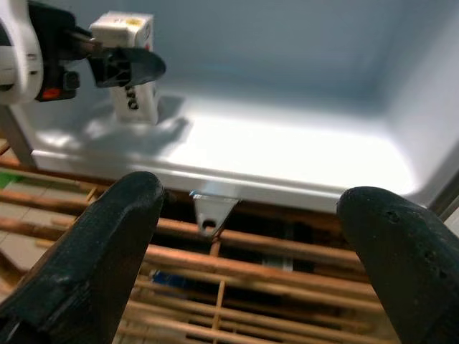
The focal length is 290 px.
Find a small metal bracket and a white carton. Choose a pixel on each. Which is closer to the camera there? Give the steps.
Small metal bracket: at (212, 209), depth ≈ 25.5 cm
White carton: at (117, 29), depth ≈ 22.8 cm
Compare the depths: 22.8 < 25.5
Closer to the camera: white carton
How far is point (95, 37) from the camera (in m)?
0.236
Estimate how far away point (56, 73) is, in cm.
19.1
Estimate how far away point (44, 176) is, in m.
0.282
